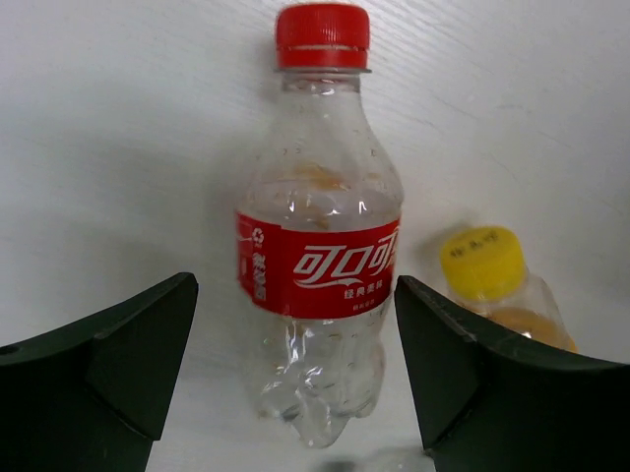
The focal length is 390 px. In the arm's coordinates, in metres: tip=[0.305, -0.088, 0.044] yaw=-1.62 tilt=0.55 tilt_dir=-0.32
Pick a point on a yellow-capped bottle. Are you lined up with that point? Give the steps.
Yellow-capped bottle: pixel (490, 280)
Where the gripper would land: (293, 283)
Error right in the picture ≈ 0.078 m
Error up in the picture ≈ -0.002 m
Picture right, in the arm's axes = (cos(yaw), sin(yaw)) = (cos(-1.62), sin(-1.62)) = (-0.049, -0.999)
Picture up, in the arm's axes = (-sin(yaw), cos(yaw)) = (0.999, -0.049)
Move = error right × picture right + error up × picture up = 0.078 × (-0.049, -0.999) + (-0.002) × (0.999, -0.049) = (-0.006, -0.078) m
New position = tip + move = (0.305, -0.088) + (-0.006, -0.078) = (0.299, -0.166) m
Length of the move = √((-0.006)² + (-0.078)²) = 0.078 m
Lined up (within 0.02 m)? 0.078 ≥ 0.02, so no
